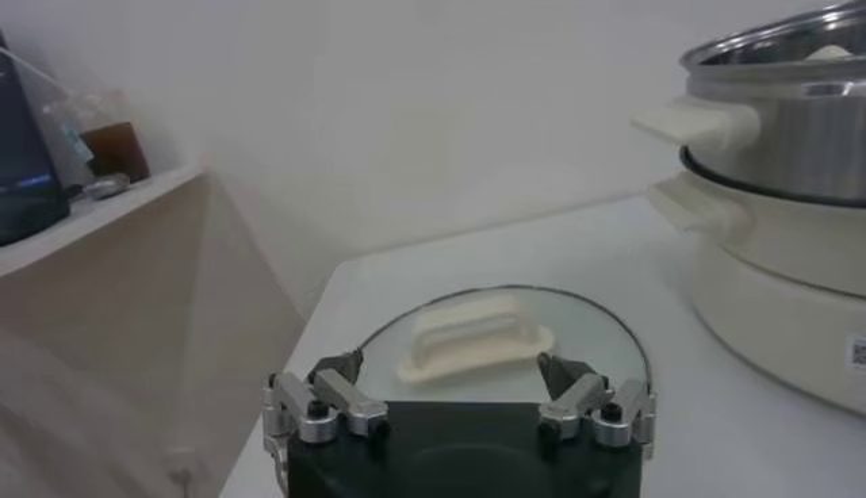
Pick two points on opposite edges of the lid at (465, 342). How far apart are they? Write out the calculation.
Real size ≈ 27.0 cm
Edge pixels: (366, 341), (641, 346)
Size in the image = √((641 - 366)² + (346 - 341)²) = 275 px
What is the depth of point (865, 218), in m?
0.215
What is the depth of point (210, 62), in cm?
61.6
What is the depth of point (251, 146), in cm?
66.4
